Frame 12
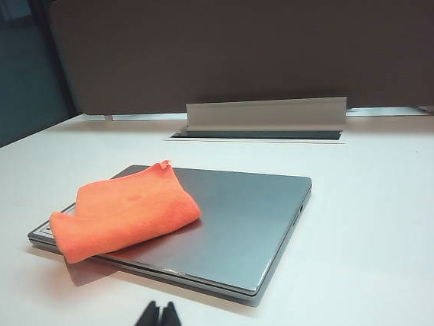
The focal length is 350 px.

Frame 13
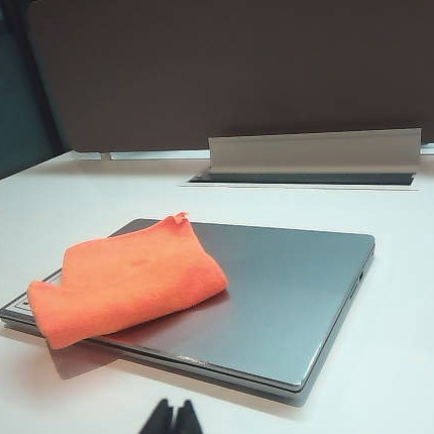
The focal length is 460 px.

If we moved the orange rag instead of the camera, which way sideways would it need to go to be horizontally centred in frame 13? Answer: Right
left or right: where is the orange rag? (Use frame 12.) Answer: Left
